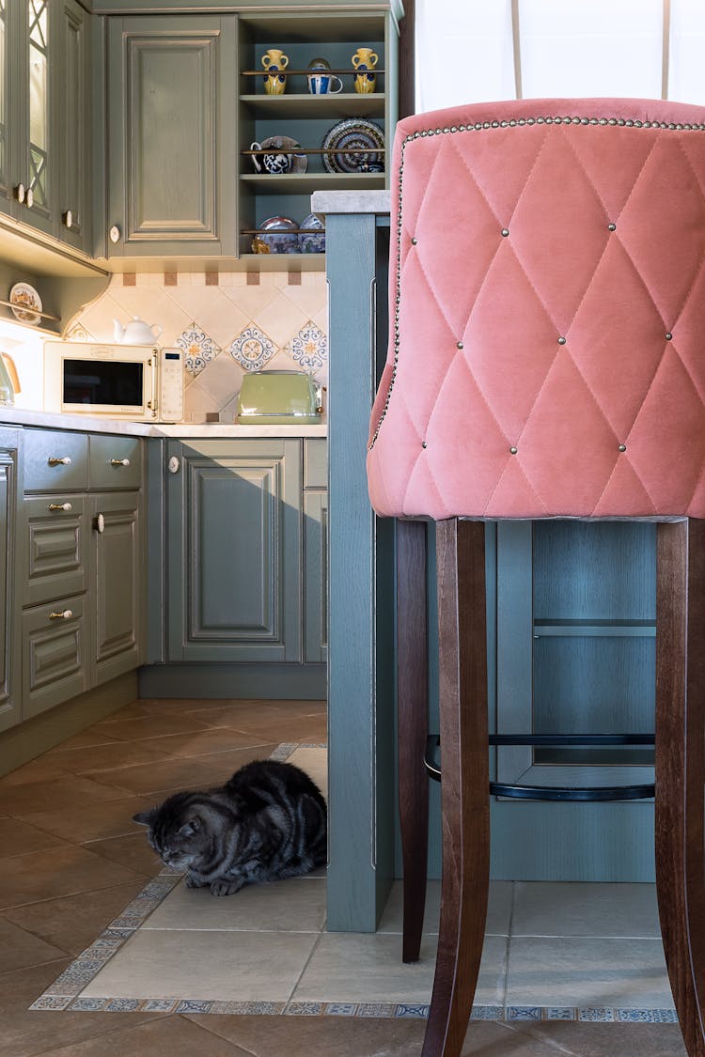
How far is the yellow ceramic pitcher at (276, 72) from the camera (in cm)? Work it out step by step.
Endpoints: (274, 49), (274, 95)
Real size ≈ 17.4 cm
Size in the image = 95 − 49 = 46 px
Focal length ≈ 1110 px
Depth = focal length × real size ÷ size in the image = 1110 × 17.4 ÷ 46 = 419.9 cm
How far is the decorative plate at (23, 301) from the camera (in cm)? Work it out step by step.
Endpoints: (25, 282), (25, 324)
Real size ≈ 15.6 cm
Size in the image = 324 − 282 = 42 px
Depth = focal length × real size ÷ size in the image = 1110 × 15.6 ÷ 42 = 412.3 cm
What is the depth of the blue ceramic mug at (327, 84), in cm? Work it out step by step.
Endpoints: (307, 82), (343, 83)
Real size ≈ 13.3 cm
Size in the image = √((343 − 307)² + (83 − 82)²) = 36 px
Depth = focal length × real size ÷ size in the image = 1110 × 13.3 ÷ 36 = 410.1 cm
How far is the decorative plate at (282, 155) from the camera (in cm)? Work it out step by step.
Endpoints: (250, 155), (307, 155)
Real size ≈ 21.5 cm
Size in the image = 307 − 250 = 57 px
Depth = focal length × real size ÷ size in the image = 1110 × 21.5 ÷ 57 = 418.7 cm
